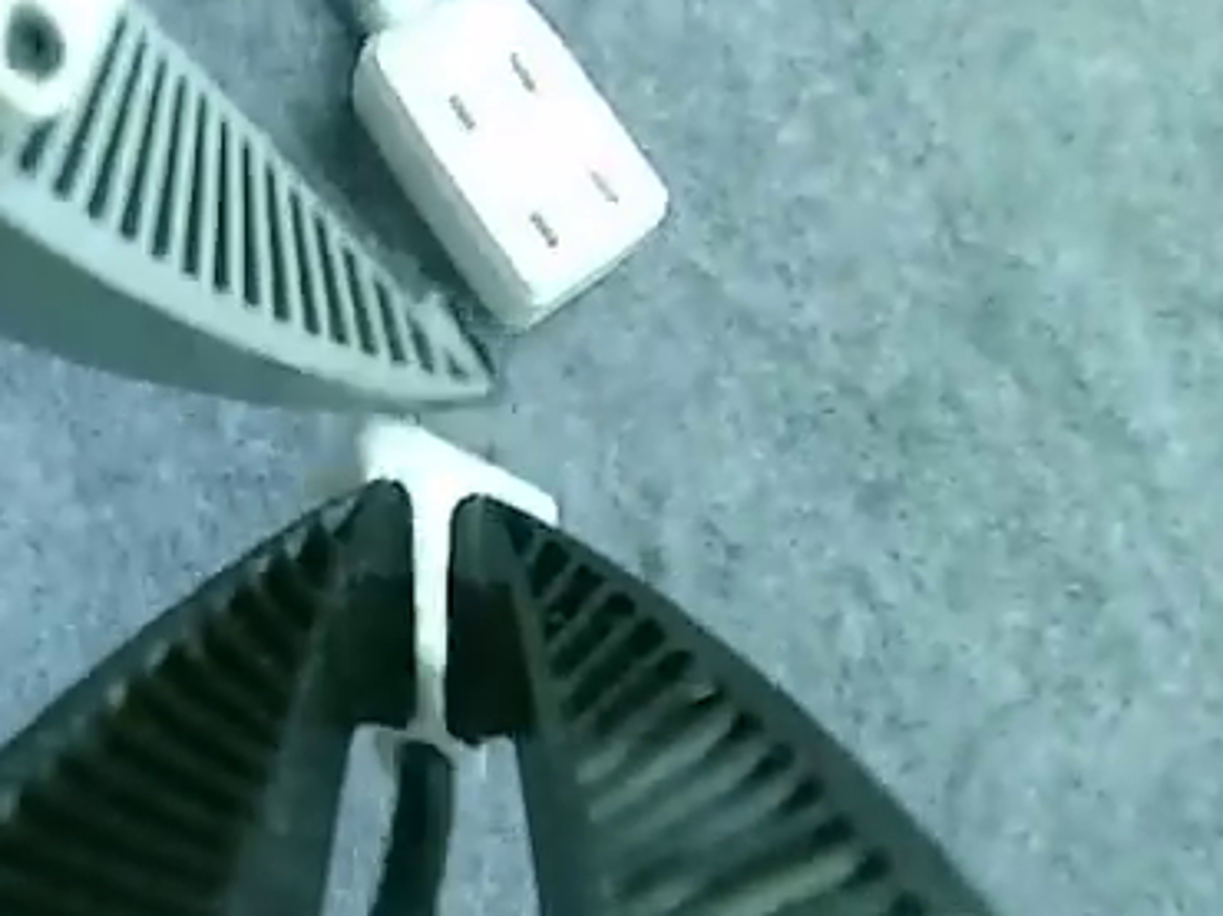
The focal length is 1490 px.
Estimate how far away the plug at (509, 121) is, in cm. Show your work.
Actual size ~ 3.3 cm
Edge pixels: (409, 192), (582, 70)
Apparent size = sqrt((582 - 409)**2 + (192 - 70)**2) = 212 px
Depth = focal length * actual size / apparent size = 1490 * 3.3 / 212 = 23.2 cm
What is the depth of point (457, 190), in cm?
22.6
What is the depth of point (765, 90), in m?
0.260
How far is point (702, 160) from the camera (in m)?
0.254
